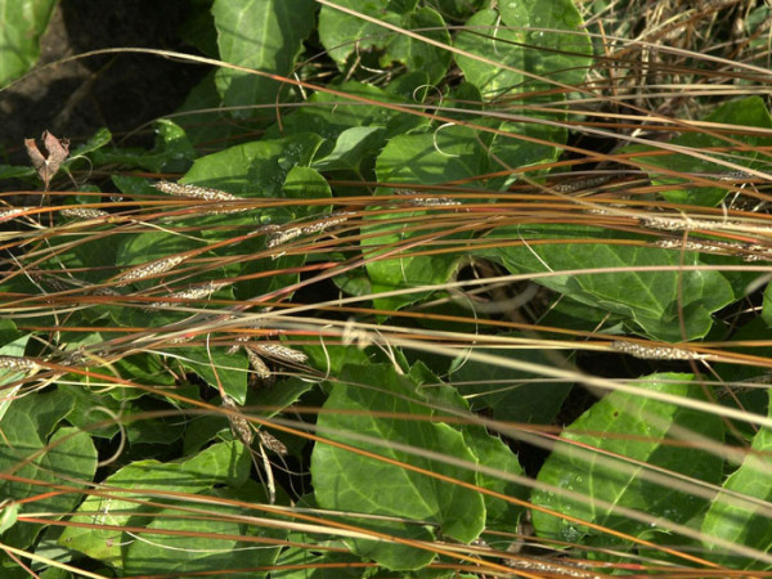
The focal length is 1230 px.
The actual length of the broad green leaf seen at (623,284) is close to 7.4 centimetres.
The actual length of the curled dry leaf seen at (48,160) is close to 1.8 centimetres.
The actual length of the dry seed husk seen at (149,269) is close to 2.2 centimetres.
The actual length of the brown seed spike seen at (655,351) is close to 2.7 centimetres.
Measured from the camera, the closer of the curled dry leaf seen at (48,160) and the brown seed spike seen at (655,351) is the brown seed spike.
